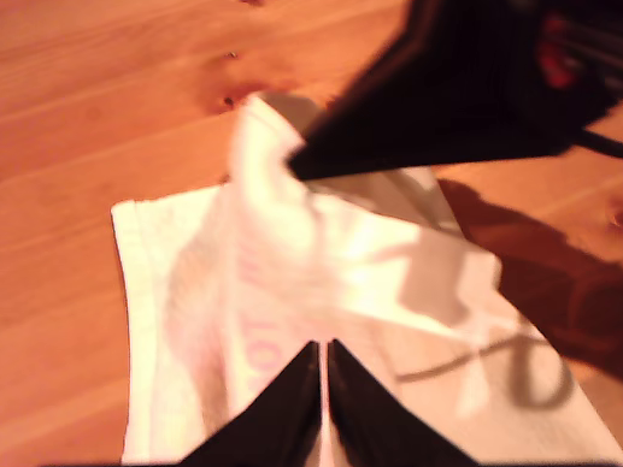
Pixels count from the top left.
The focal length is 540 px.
Input: Compute the norm of the vector from the spot at (x=442, y=3) to the spot at (x=391, y=318). Answer in mm.
Output: 165mm
Input: quick q: the spot at (x=211, y=107) under 300mm from the cam?
Output: no
Input: hey which is further back, the spot at (x=442, y=3) or the spot at (x=184, y=22)
Output: the spot at (x=184, y=22)
Input: distance camera the spot at (x=23, y=374)
Answer in mm.
Output: 270mm
Input: Find which of the spot at (x=391, y=318) and the spot at (x=144, y=118) lies farther from the camera.
Output: the spot at (x=144, y=118)
Input: Report the depth value at the spot at (x=500, y=342). Answer in mm.
Output: 281mm
Input: Tell me how far it is between the spot at (x=144, y=118) and the spot at (x=23, y=374). Answer in mm.
Output: 168mm
